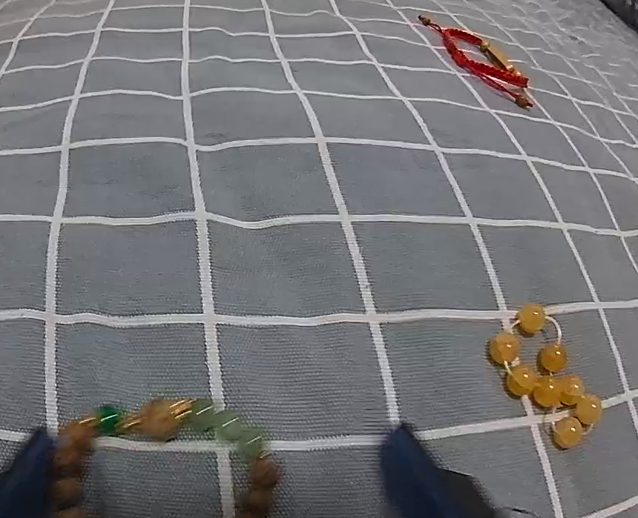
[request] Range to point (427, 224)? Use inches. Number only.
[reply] 6.5
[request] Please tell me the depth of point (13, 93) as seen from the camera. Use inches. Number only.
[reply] 6.9
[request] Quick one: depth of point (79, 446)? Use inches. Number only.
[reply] 3.8
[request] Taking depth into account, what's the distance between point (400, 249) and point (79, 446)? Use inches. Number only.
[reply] 4.6
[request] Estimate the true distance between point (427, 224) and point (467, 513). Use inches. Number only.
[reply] 4.2
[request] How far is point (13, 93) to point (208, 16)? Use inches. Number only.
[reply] 5.0
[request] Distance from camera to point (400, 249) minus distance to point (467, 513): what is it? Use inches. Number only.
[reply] 3.1
